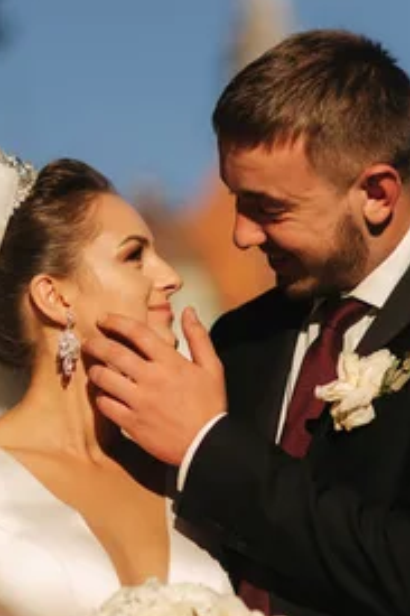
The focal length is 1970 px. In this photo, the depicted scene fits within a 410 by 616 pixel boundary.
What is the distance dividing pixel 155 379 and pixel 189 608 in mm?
596

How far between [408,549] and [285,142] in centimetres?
95

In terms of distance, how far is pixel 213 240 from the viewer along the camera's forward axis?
54812 mm

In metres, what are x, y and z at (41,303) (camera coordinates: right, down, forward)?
(-0.36, -0.01, 4.34)

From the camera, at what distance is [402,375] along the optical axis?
3957 millimetres

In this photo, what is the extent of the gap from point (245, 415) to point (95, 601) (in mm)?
617

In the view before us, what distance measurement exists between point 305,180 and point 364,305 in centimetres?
29

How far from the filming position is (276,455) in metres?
3.80

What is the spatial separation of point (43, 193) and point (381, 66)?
798 millimetres

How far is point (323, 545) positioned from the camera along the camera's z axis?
12.1 feet

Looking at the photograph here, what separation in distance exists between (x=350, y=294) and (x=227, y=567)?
2.11ft

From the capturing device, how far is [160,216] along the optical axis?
47.3m

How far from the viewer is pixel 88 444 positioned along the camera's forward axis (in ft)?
14.2

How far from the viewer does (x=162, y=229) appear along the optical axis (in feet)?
158

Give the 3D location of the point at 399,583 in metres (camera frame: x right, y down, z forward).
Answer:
(0.36, 0.51, 3.67)

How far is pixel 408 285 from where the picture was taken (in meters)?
4.11

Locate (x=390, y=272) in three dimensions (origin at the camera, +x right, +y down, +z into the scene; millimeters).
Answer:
(392, -76, 4166)

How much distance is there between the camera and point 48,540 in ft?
13.1
